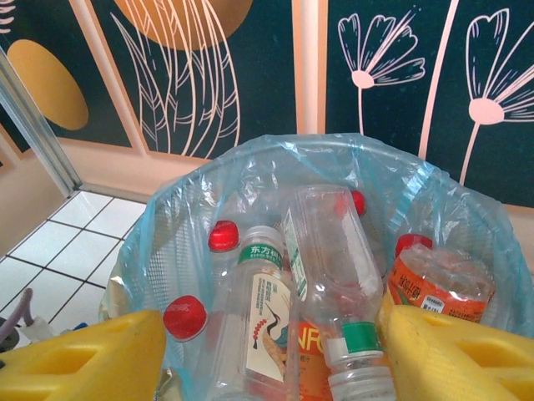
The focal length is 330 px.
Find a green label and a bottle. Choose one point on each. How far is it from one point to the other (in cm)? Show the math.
Green label: at (256, 251), depth: about 28.6 cm
Bottle: at (338, 283), depth: about 23.3 cm
Offset in the image plane: about 6.1 cm
Depth offset = 28.6 - 23.3 = 5.3 cm
Straight-line distance = sqrt(offset in the image plane^2 + depth offset^2) = sqrt(6.1^2 + 5.3^2) = 8.1 cm
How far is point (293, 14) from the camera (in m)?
0.393
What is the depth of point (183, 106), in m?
0.547
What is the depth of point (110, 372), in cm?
6.4
